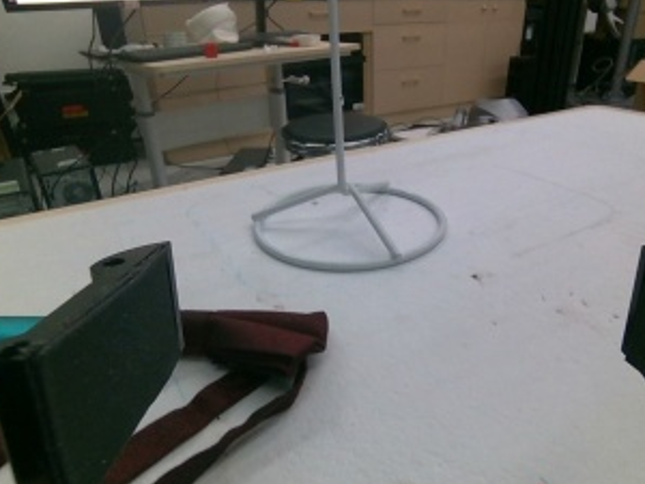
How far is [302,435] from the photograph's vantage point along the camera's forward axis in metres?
0.178

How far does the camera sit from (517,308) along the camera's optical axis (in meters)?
0.239

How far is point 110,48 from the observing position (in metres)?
1.645

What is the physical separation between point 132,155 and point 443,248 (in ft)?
8.947

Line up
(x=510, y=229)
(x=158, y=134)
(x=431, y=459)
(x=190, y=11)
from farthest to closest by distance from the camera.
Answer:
(x=190, y=11), (x=158, y=134), (x=510, y=229), (x=431, y=459)

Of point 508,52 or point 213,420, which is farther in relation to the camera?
point 508,52

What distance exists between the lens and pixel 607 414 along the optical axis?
175mm

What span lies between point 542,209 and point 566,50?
93.83 inches

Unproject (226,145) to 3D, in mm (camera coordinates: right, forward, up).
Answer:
(-532, 2665, 545)

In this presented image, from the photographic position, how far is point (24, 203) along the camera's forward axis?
1.310m

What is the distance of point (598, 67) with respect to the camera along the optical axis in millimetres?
3244

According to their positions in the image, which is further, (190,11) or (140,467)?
(190,11)

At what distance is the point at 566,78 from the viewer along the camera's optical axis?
2.320m

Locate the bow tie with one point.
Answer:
(250, 338)

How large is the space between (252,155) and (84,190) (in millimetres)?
1092

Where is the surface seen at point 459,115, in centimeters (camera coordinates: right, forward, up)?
(93.8, 312.7, 86.9)

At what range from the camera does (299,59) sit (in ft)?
5.209

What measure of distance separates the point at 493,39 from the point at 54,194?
3041mm
